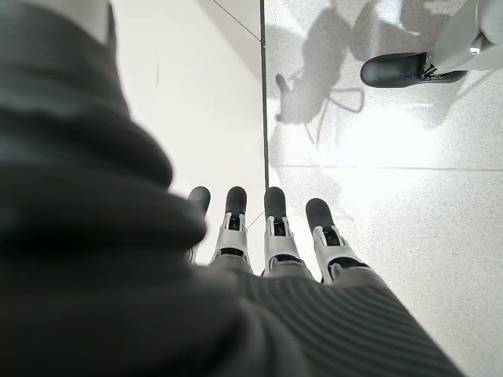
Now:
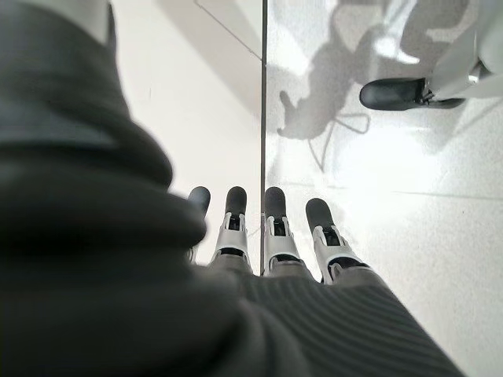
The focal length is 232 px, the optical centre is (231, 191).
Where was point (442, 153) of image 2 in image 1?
[443, 127]
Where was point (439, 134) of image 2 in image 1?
[440, 109]
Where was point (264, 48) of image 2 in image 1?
[262, 27]
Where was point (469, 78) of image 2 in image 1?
[471, 50]
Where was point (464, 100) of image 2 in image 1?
[465, 72]
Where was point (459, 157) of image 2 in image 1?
[460, 130]
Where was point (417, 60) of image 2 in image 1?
[418, 34]
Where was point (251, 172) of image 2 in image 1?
[256, 156]
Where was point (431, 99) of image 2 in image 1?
[433, 73]
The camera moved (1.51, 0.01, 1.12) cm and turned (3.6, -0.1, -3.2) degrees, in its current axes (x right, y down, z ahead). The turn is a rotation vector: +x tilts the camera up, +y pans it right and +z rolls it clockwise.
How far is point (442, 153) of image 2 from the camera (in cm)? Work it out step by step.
Match in image 1: (443, 127)
Lens distortion: small
Without the rotation = (443, 127) rotated by (-3.6, 0.1, 3.2) degrees = (444, 154)
Shift in x = 444 − 442 = 2 px, too small to triangulate
Estimated depth ≈ 50.1 cm
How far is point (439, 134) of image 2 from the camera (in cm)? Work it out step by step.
Match in image 1: (440, 109)
Lens distortion: small
Without the rotation = (440, 109) rotated by (-3.6, 0.1, 3.2) degrees = (441, 136)
Shift in x = 441 − 439 = 2 px, too small to triangulate
Estimated depth ≈ 49.9 cm
